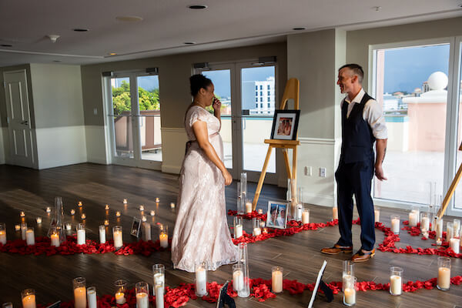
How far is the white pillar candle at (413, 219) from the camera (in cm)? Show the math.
Endpoints: (413, 210), (412, 226)
True span ≈ 17.9 cm
Span in pixels = √((413 − 412)² + (226 − 210)²) = 16 px
Focal length ≈ 390 px
Distance from the camera = focal length × true span ÷ span in pixels = 390 × 17.9 ÷ 16 = 436.3 cm
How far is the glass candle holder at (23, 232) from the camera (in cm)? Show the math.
Endpoints: (24, 222), (24, 240)
True span ≈ 19.0 cm
Span in pixels = 240 − 222 = 18 px
Distance from the camera = focal length × true span ÷ span in pixels = 390 × 19.0 ÷ 18 = 411.7 cm
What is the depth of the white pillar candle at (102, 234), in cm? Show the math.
Endpoints: (102, 225), (102, 243)
True span ≈ 19.3 cm
Span in pixels = 243 − 225 = 18 px
Distance from the camera = focal length × true span ÷ span in pixels = 390 × 19.3 ÷ 18 = 418.2 cm
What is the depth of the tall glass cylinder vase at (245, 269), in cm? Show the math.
Endpoints: (244, 242), (244, 297)
True span ≈ 39.7 cm
Span in pixels = 297 − 242 = 55 px
Distance from the camera = focal length × true span ÷ span in pixels = 390 × 39.7 ÷ 55 = 281.5 cm
